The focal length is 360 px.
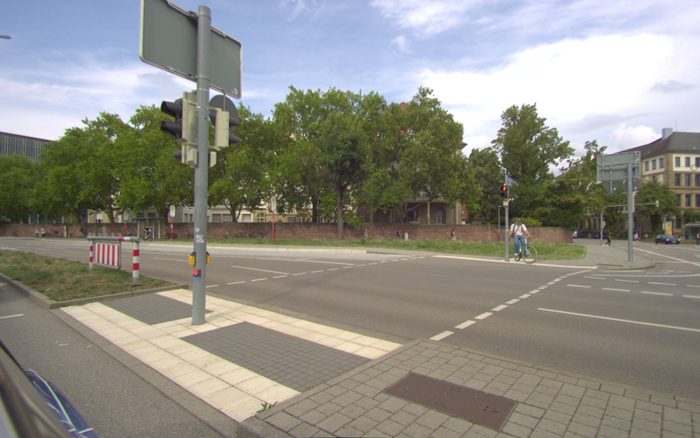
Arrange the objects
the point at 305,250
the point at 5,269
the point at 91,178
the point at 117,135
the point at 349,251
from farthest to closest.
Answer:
the point at 117,135
the point at 91,178
the point at 305,250
the point at 349,251
the point at 5,269

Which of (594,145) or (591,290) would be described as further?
(594,145)

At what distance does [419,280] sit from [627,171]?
585 inches

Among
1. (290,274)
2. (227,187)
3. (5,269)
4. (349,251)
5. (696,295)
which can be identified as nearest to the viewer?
(696,295)

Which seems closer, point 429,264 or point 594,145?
point 429,264

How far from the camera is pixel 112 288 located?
26.7 ft

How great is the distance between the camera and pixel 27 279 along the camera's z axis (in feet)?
31.5

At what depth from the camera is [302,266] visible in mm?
13032

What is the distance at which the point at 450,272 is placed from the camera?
36.0ft

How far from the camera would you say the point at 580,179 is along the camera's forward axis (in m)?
51.9

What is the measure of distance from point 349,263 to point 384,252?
5109mm

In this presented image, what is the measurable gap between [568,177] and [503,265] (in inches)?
1865

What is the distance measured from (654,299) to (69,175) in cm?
5876

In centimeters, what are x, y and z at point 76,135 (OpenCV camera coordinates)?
(-4095, -1224, 5555)

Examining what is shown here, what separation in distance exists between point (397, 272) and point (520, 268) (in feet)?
14.8

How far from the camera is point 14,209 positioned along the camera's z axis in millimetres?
79137

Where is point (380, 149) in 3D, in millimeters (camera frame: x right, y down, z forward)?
(4169, -7798, 42671)

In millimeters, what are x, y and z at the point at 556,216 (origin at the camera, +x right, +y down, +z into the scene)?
(30717, -210, 52652)

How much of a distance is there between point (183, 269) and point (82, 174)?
4606 cm

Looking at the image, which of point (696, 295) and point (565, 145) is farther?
point (565, 145)

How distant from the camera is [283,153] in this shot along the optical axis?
1837 inches

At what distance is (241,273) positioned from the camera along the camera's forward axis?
1111 centimetres

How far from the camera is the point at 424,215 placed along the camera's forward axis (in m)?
59.2
